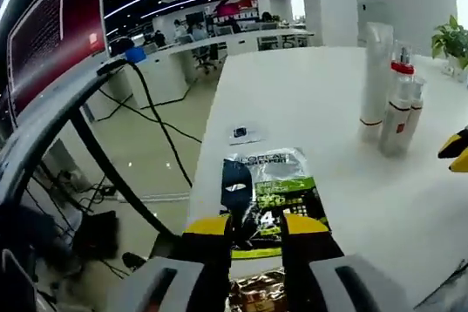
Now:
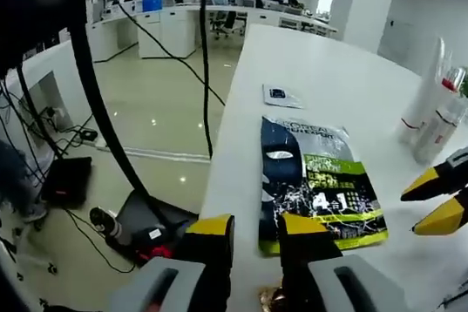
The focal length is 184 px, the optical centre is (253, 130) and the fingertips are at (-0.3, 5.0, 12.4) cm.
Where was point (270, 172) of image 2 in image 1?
[227, 202]
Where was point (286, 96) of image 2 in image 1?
[247, 132]
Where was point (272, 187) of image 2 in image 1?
[228, 213]
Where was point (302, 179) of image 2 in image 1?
[252, 203]
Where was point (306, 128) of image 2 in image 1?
[261, 159]
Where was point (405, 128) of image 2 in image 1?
[365, 127]
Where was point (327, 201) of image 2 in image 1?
[273, 217]
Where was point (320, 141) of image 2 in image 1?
[272, 167]
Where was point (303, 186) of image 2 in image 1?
[254, 208]
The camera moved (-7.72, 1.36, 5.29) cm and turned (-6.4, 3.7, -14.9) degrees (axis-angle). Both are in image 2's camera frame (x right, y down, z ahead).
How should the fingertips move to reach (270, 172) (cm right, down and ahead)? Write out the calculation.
Match in image 1: (227, 202)
Lens distortion: small
With the camera's turn undone = (227, 202) rotated by (6.4, -3.7, 14.9) degrees = (201, 170)
Parallax in x = 201 - 270 = -69 px
Pixels from centre = 201 - 253 = -52 px
Depth = (focal length * move right - pixels from centre * move ahead) / parallax = (184 * (-7.72) - (-52) * 5.29) / (-69) = (-1420.48 - (-275.08)) / (-69) = -1145.4 / (-69) = 16.6 cm
Right of the camera = (x - centre x) * depth / focal length = (270 - 253) * 16.6 / 184 = 1.5 cm
Down from the camera = (y - centre y) * depth / focal length = (172 - 130) * 16.6 / 184 = 3.8 cm
From the fingertips = (right, down, depth) - fingertips = (1.5, 3.8, 16.6) - (-0.3, 5.0, 12.4) = (1.8, -1.2, 4.2) cm
Is that point where the fingertips would close? no
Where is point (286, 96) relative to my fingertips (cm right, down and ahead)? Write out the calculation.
Match in image 1: (247, 132)
Lens distortion: small
With the camera's turn undone = (247, 132) rotated by (6.4, -3.7, 14.9) degrees = (237, 108)
Parallax in x = 237 - 286 = -49 px
Pixels from centre = 237 - 253 = -16 px
Depth = (focal length * move right - pixels from centre * move ahead) / parallax = (184 * (-7.72) - (-16) * 5.29) / (-49) = (-1420.48 - (-84.64)) / (-49) = -1335.84 / (-49) = 27.3 cm
Right of the camera = (x - centre x) * depth / focal length = (286 - 253) * 27.3 / 184 = 4.9 cm
Down from the camera = (y - centre y) * depth / focal length = (96 - 130) * 27.3 / 184 = -5.0 cm
From the fingertips = (right, down, depth) - fingertips = (4.9, -5.0, 27.3) - (-0.3, 5.0, 12.4) = (5.2, -10.0, 14.9) cm
Is that point where the fingertips would close? no
